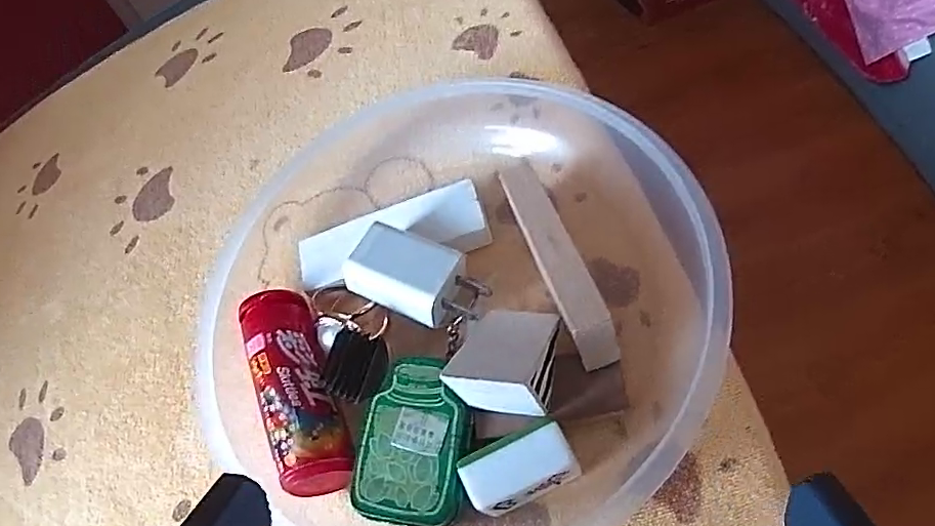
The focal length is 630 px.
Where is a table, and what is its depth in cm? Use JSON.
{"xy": [98, 210], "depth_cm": 36.5}
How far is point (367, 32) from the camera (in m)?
0.386
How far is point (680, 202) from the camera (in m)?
0.249
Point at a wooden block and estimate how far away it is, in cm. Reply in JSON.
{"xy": [559, 267], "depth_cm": 23.2}
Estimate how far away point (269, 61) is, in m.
0.395
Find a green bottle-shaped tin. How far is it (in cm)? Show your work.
Location: (411, 446)
Edge pixels: (401, 525), (430, 358)
Span in pixels = sqrt((430 - 401)**2 + (525 - 358)**2) = 169 px
Physical span ~ 6.5 cm
Depth = focal length * physical span / span in pixels = 630 * 6.5 / 169 = 24.2 cm
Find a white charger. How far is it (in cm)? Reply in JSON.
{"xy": [406, 277], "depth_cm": 24.8}
